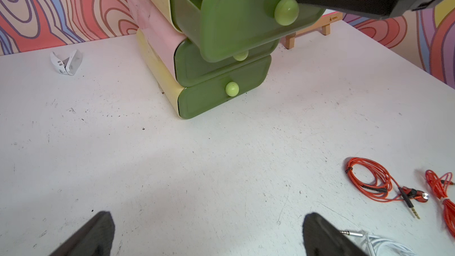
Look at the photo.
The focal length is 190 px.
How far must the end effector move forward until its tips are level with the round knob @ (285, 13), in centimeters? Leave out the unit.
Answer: 14.6
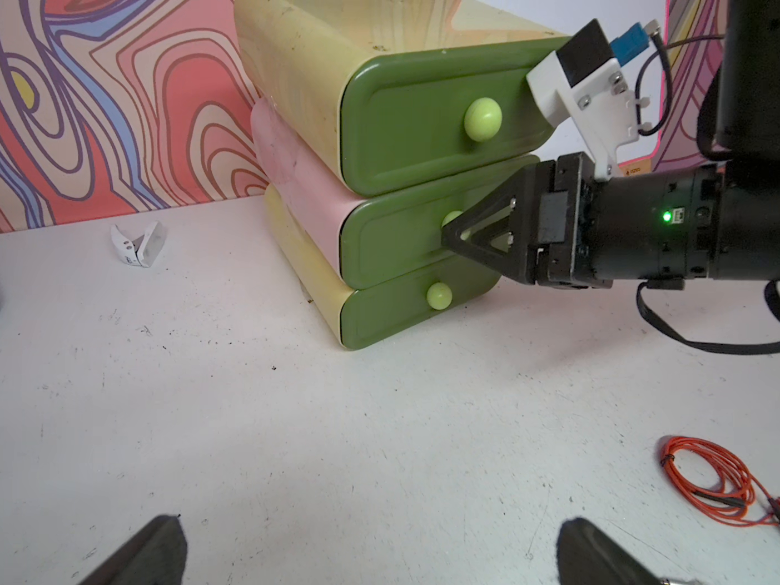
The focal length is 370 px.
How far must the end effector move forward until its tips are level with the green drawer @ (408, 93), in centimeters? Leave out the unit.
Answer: 18.4
